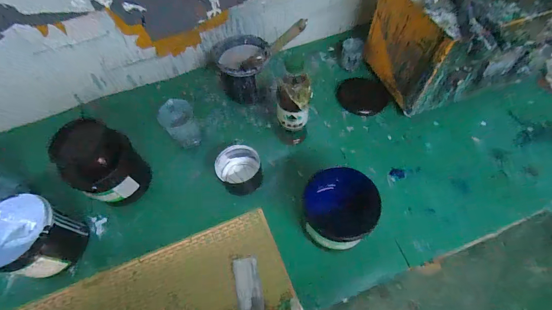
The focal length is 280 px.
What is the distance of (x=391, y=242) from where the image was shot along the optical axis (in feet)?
1.722

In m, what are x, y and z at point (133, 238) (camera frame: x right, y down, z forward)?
(-0.301, 0.176, 0.593)

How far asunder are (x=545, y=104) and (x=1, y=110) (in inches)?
52.57

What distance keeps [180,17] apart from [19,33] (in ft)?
1.078

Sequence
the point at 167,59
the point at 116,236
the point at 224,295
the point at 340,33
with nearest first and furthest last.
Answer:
the point at 224,295, the point at 116,236, the point at 167,59, the point at 340,33

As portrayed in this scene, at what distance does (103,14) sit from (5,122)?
0.405m

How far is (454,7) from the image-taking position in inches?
19.71

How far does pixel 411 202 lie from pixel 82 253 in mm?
652

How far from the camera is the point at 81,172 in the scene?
0.482 metres

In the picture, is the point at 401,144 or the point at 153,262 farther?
the point at 401,144

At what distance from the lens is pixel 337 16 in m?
0.822

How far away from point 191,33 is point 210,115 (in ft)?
0.730

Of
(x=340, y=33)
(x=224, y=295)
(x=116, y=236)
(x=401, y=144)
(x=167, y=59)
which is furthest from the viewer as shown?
(x=340, y=33)

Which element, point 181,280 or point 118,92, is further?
point 118,92

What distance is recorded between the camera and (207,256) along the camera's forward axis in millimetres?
527

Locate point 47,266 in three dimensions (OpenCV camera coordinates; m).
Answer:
(-0.399, 0.194, 0.491)

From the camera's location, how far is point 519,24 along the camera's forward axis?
0.508 meters

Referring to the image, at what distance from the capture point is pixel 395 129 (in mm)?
668

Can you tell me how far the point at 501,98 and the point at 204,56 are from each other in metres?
0.754

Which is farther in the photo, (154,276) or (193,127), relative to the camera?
(193,127)

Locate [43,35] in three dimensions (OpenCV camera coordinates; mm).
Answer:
(-496, -255, 603)

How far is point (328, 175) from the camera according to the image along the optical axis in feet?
1.643

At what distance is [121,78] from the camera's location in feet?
2.436
